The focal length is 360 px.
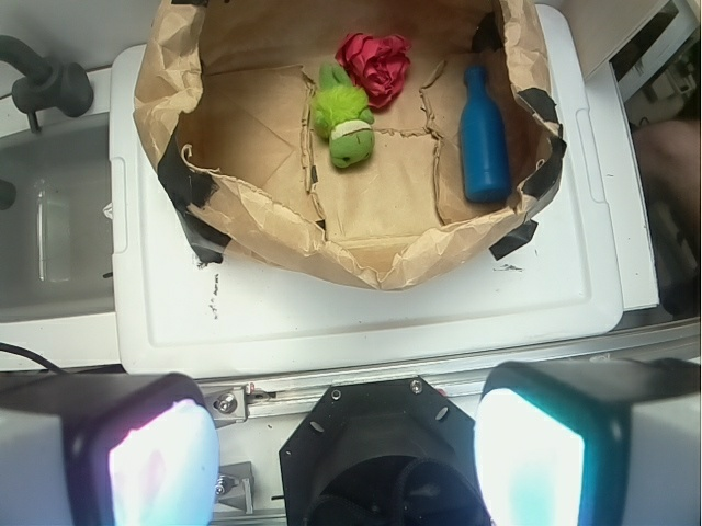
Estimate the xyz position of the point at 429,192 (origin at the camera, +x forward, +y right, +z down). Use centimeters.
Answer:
(29.6, 7.9, -6.2)

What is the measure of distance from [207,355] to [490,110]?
295mm

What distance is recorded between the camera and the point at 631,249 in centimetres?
29.1

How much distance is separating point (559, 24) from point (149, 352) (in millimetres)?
461

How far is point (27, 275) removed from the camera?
0.320 m

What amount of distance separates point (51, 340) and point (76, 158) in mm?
170

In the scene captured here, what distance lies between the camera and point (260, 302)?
0.958ft

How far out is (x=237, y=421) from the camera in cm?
28.2

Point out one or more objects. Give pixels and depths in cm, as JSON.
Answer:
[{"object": "white bench", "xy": [362, 312], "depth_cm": 28.9}]

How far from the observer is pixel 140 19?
0.947ft

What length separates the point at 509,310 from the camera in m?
0.287

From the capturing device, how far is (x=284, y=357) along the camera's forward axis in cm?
28.8

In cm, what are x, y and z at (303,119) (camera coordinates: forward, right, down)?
(30.0, -2.5, -12.4)

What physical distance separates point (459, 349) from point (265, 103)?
259 mm

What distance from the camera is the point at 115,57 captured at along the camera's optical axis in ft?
1.063
